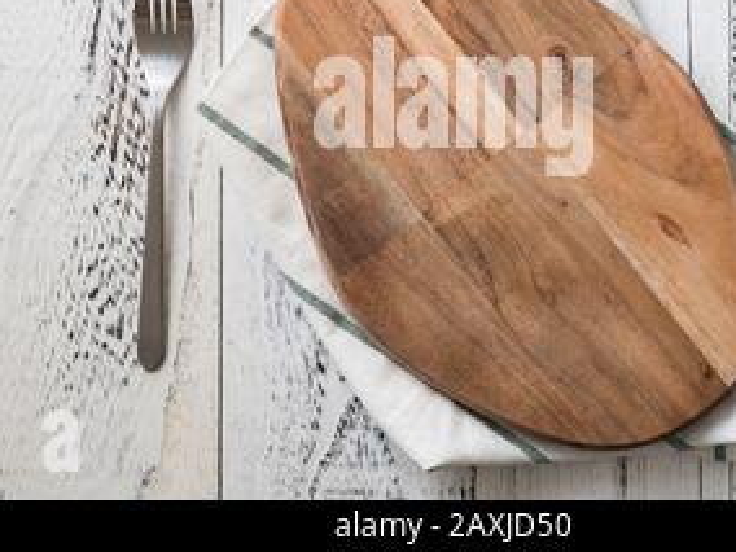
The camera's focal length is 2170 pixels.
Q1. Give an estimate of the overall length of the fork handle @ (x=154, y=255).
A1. 13.4 cm

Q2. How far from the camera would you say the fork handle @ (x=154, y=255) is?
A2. 108.4 cm

